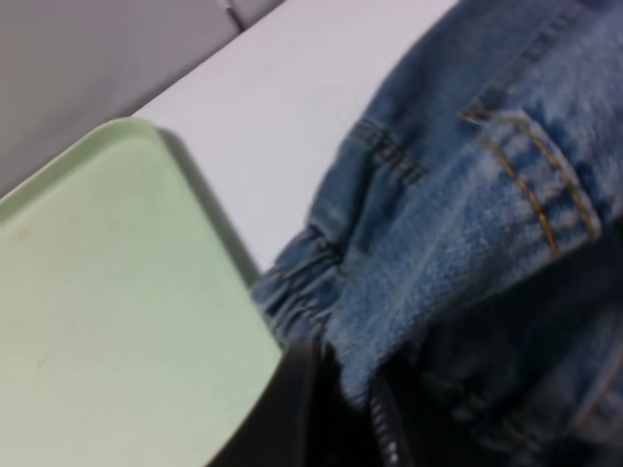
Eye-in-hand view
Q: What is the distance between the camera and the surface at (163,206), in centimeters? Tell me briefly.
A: About 29.0 centimeters.
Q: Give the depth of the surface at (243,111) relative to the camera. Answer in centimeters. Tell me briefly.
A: That's 29.4 centimeters.
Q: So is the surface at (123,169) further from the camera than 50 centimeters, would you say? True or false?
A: False
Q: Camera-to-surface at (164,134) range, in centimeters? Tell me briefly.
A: Roughly 30.6 centimeters from the viewpoint.
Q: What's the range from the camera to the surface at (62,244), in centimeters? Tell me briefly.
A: Approximately 30.5 centimeters.
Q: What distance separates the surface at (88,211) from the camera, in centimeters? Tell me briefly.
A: 30.8 centimeters, roughly.
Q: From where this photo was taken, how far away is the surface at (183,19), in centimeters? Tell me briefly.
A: 30.6 centimeters.
